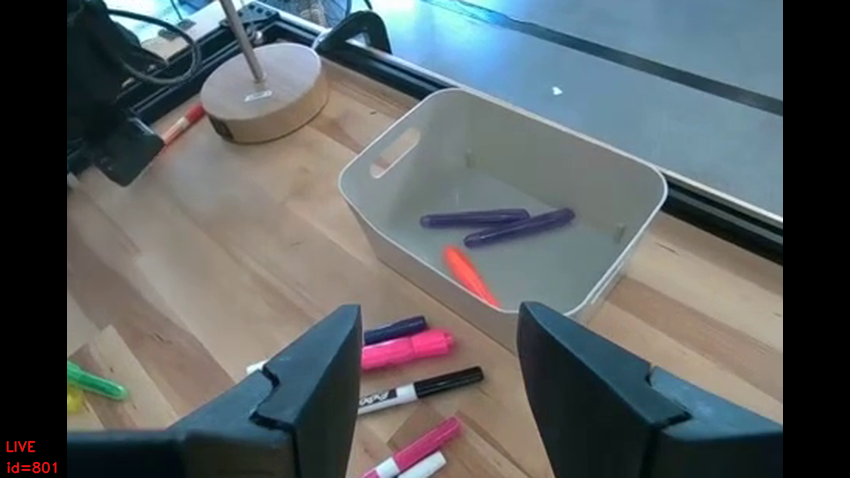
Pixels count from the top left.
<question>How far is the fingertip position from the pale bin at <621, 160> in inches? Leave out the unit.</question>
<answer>10.7</answer>
